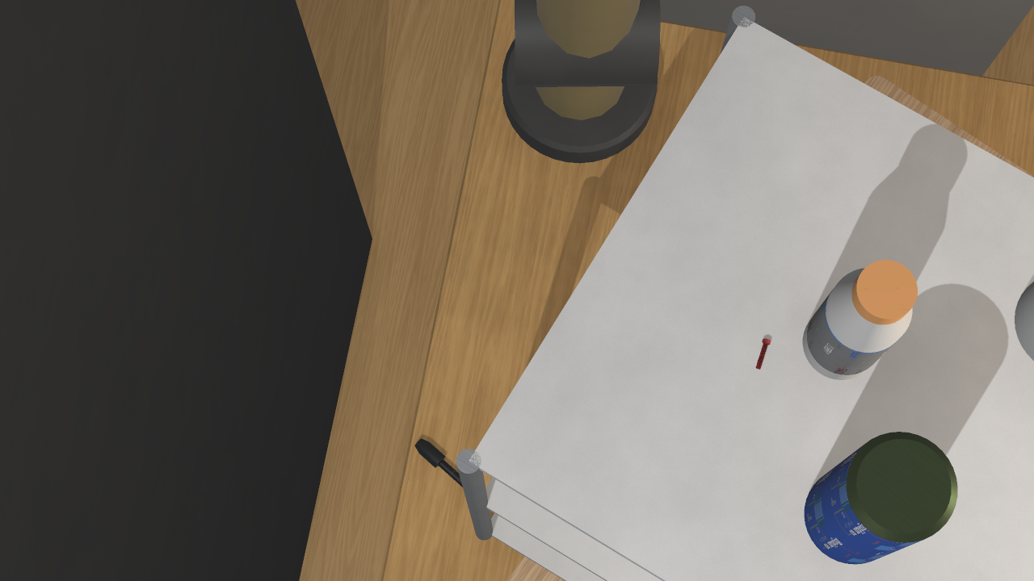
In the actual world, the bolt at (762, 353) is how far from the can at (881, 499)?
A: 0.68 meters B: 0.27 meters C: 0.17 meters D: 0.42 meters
C
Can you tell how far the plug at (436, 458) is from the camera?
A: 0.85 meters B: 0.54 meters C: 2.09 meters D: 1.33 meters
D
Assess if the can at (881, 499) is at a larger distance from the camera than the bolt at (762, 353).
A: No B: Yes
A
